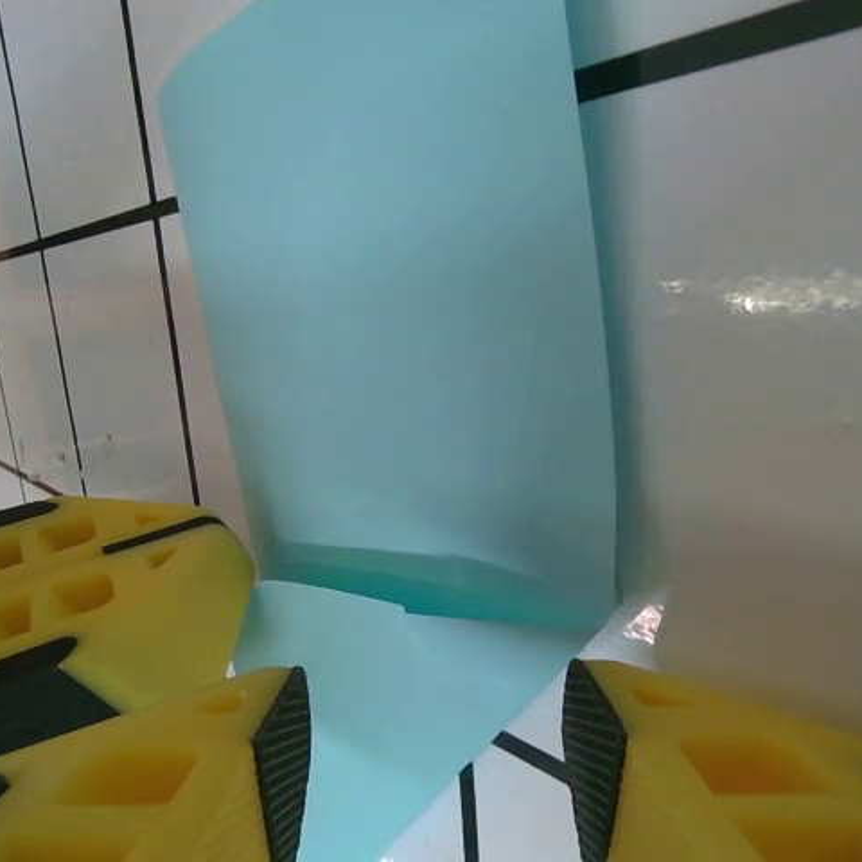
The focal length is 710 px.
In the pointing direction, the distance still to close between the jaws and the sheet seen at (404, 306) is 4.7 centimeters.
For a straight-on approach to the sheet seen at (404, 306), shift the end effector 0.5 centimeters to the left and 3.9 centimeters up.
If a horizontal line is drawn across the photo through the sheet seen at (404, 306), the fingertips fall below it.
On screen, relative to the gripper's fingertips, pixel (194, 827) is lower.
